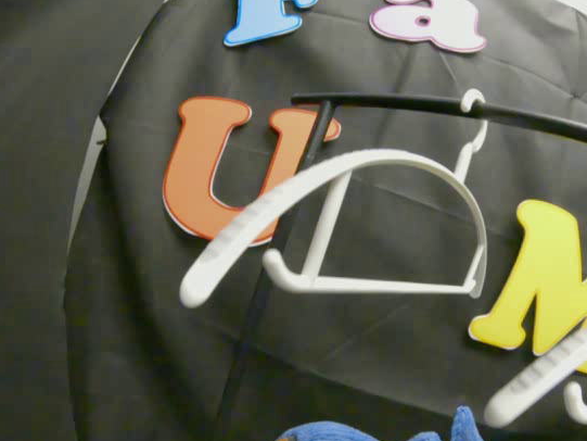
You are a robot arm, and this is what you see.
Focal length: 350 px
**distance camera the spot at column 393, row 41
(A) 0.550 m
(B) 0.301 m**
A

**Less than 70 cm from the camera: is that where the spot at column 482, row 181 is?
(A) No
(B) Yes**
B

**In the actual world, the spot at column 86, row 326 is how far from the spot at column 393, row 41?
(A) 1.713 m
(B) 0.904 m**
B

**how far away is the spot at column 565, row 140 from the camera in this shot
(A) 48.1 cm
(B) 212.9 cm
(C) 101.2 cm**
A

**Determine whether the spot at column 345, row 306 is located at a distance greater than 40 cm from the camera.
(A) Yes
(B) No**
A

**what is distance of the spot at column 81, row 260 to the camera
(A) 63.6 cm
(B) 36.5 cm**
A

